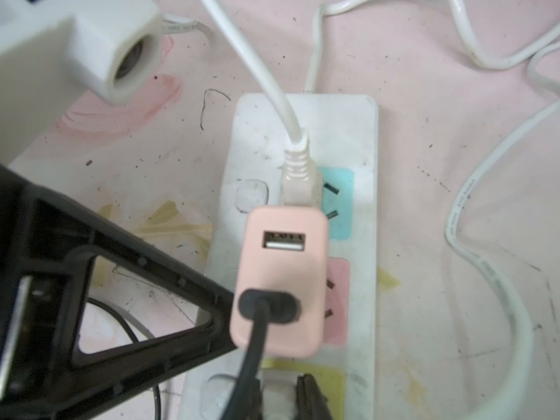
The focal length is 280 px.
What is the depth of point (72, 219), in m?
0.078
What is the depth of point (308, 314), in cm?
7.8
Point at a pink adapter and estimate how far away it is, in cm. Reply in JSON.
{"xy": [285, 239], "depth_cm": 8.5}
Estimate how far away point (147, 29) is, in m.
0.087
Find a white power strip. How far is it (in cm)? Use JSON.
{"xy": [337, 119], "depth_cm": 14.8}
